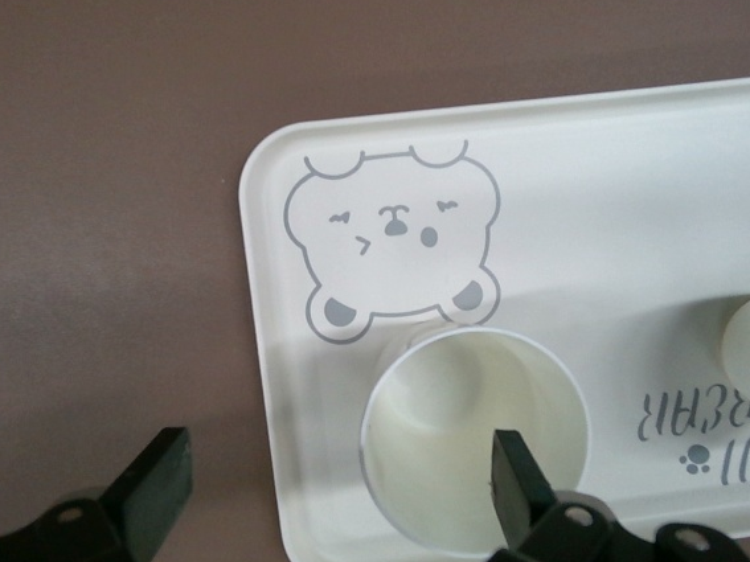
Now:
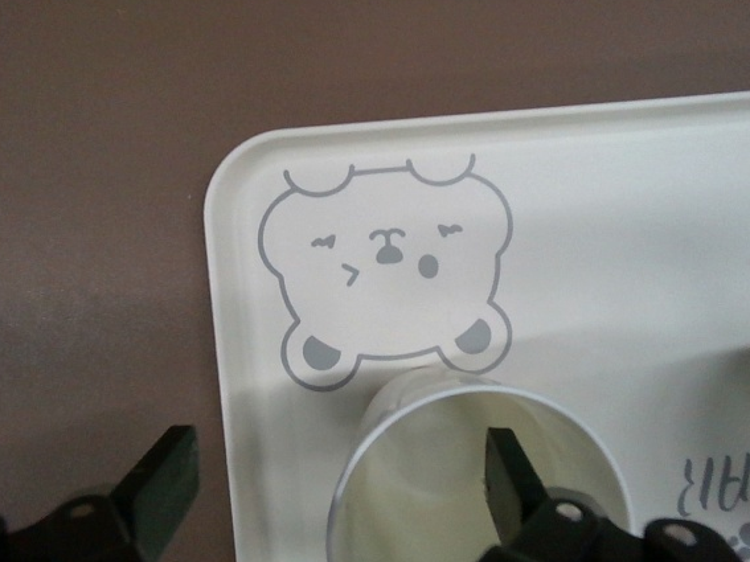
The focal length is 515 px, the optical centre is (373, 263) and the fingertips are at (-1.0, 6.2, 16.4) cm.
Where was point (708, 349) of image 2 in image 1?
[666, 303]
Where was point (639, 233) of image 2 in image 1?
[609, 206]
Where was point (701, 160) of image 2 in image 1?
[663, 143]
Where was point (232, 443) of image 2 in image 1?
[268, 387]
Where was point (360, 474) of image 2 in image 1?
[375, 413]
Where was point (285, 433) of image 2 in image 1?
[311, 378]
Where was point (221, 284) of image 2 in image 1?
[255, 256]
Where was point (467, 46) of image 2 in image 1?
[462, 45]
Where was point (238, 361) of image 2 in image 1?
[271, 320]
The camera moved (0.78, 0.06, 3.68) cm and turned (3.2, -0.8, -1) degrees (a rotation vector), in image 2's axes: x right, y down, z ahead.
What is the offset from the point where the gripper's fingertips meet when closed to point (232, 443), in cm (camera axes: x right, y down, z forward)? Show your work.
Same point in image 1: (268, 387)
Lens distortion: small
With the camera's turn undone = (268, 387) rotated by (-3.2, 0.8, 1) degrees = (272, 416)
Shift in x = 272 − 232 = 40 px
Pixels from centre = 272 − 373 = -101 px
Depth = (focal length × move right − pixels from centre × move ahead) / shift = (515 × 0.78 − (-101) × 3.68) / 40 = (401.7 − (-371.68)) / 40 = 773.38 / 40 = 19.3 cm
Right of the camera = (x − centre x) × depth / focal length = (232 − 373) × 19.3 / 515 = -5.3 cm
Down from the camera = (y − centre y) × depth / focal length = (443 − 263) × 19.3 / 515 = 6.7 cm
From the fingertips = (right, down, depth) − fingertips = (-5.3, 6.7, 19.3) − (-1.0, 6.2, 16.4) = (-4.3, 0.5, 2.9) cm
Is that point where the fingertips would close? no
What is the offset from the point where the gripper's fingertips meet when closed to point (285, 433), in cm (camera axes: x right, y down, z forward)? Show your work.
Same point in image 1: (311, 378)
Lens distortion: small
With the camera's turn undone = (311, 378) rotated by (-3.2, 0.8, 1) degrees = (315, 407)
Shift in x = 315 − 285 = 30 px
Pixels from centre = 315 − 373 = -58 px
Depth = (focal length × move right − pixels from centre × move ahead) / shift = (515 × 0.78 − (-58) × 3.68) / 30 = (401.7 − (-213.44)) / 30 = 615.14 / 30 = 20.5 cm
Right of the camera = (x − centre x) × depth / focal length = (285 − 373) × 20.5 / 515 = -3.5 cm
Down from the camera = (y − centre y) × depth / focal length = (433 − 263) × 20.5 / 515 = 6.8 cm
From the fingertips = (right, down, depth) − fingertips = (-3.5, 6.8, 20.5) − (-1.0, 6.2, 16.4) = (-2.5, 0.6, 4.1) cm
Is that point where the fingertips would close? no
